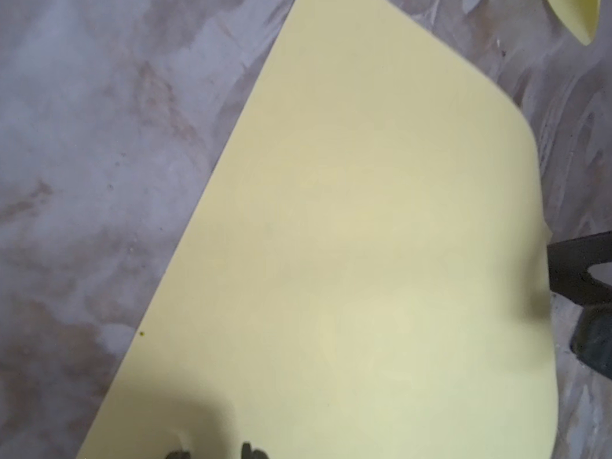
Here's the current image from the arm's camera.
What's the difference between how far point x=308, y=149 is and how far point x=125, y=37 is from the camera? Tell me briefly. -> About 3.1 centimetres.
Tell me the distance from the viewpoint to point x=200, y=377. Tell me briefly. -> 9.3 centimetres, roughly.
How far away from the viewer does point x=313, y=225 sit? Tell me briefly. -> Roughly 11.3 centimetres from the viewpoint.
Could you estimate how far point x=311, y=18 is from the camera? Tell me briefly. -> 11.2 centimetres.
